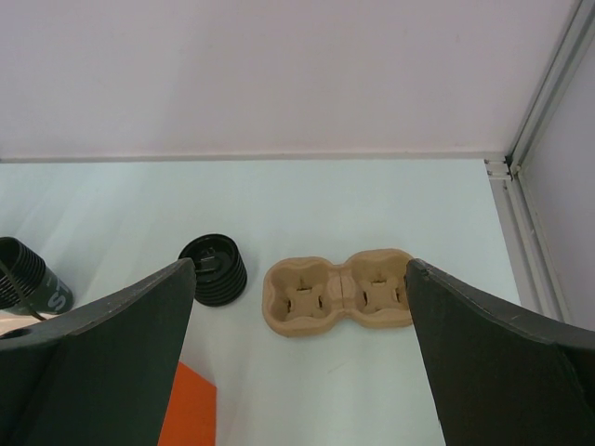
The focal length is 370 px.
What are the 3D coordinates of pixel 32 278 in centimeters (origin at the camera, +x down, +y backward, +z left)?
(7.3, -49.9, 37.4)

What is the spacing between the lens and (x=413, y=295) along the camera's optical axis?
141 mm

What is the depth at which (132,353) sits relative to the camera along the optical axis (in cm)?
9.6

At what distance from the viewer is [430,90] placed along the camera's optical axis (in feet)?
1.988

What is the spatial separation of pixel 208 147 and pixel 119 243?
26.6 cm

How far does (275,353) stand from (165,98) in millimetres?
508

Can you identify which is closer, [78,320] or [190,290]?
[78,320]

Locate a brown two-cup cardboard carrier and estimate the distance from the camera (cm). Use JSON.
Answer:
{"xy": [337, 293], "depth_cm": 47.4}

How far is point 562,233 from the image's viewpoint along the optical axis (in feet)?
1.767

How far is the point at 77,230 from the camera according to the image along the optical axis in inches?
27.13

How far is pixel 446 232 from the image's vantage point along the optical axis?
22.97 inches

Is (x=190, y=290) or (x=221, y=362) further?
(x=221, y=362)

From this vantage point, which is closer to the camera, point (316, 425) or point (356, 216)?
point (316, 425)

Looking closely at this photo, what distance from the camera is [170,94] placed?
26.57 inches

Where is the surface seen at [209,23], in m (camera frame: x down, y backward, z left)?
(-0.314, -0.561, 0.143)

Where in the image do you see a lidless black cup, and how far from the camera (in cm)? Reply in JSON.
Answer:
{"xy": [23, 277], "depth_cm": 48.8}

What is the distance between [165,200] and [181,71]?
0.789 ft

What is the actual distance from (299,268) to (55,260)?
467 mm

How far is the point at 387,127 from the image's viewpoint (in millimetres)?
677
